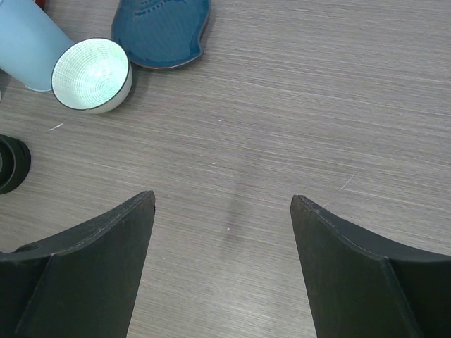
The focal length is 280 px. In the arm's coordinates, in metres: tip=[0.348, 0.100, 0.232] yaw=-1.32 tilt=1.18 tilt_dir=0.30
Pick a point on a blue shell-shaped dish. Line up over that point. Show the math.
Blue shell-shaped dish: at (158, 32)
Going straight down, the gripper lands at: (243, 232)
Error right in the image ≈ -0.126 m
Error up in the image ≈ 0.300 m
Image right, in the arm's axes = (cos(yaw), sin(yaw)) = (cos(-1.32), sin(-1.32)) = (0.248, -0.969)
Image up, in the arm's axes = (-sin(yaw), cos(yaw)) = (0.969, 0.248)
Move = error right · image right + error up · image up = -0.126 · (0.248, -0.969) + 0.300 · (0.969, 0.248) = (0.259, 0.196) m
Target = tip + move = (0.348, 0.100) + (0.259, 0.196) = (0.607, 0.296) m
Length of the move = √(0.259² + 0.196²) = 0.325 m
Lined up before the move (within 0.02 m)? 0.325 ≥ 0.02, so no
